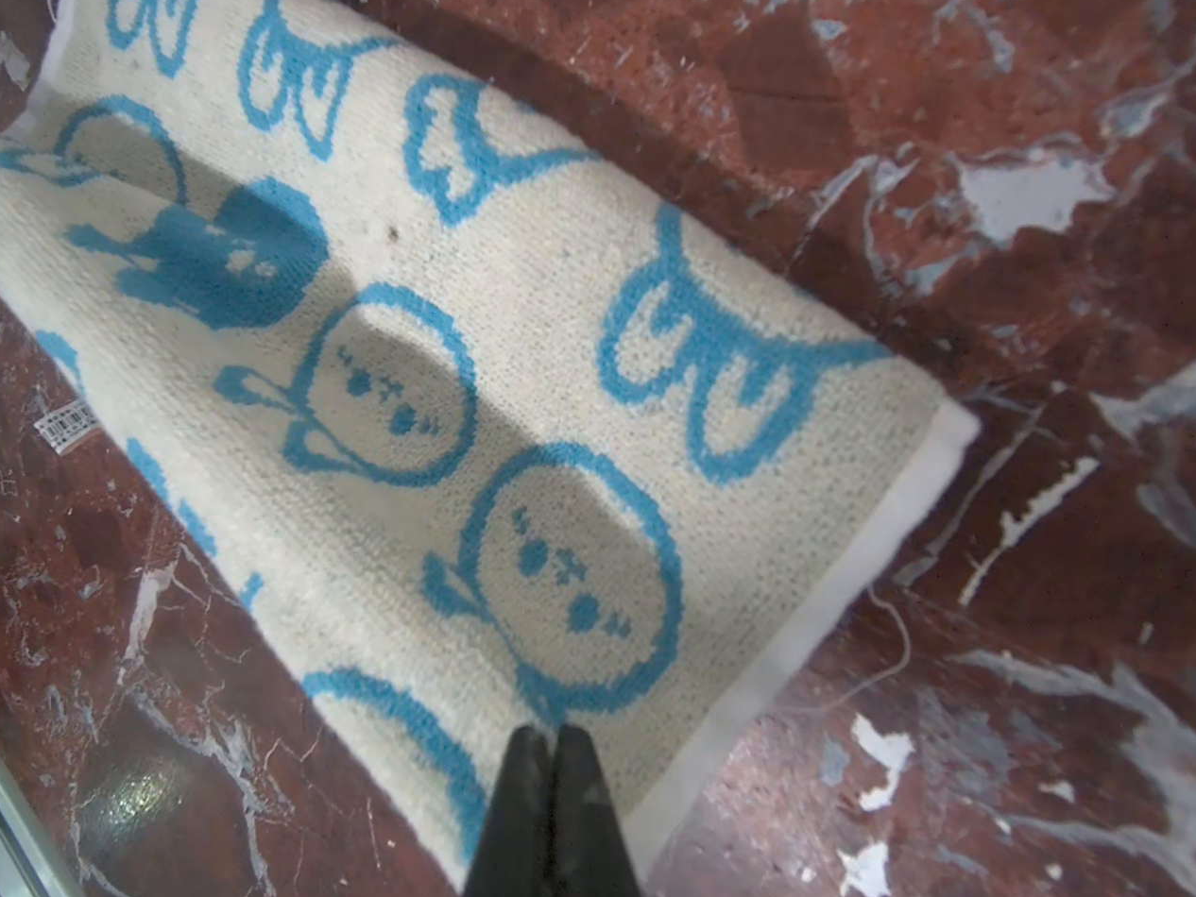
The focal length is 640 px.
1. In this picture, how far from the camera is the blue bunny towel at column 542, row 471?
I'd estimate 13.1 cm.
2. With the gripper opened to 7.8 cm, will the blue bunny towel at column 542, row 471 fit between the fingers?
no
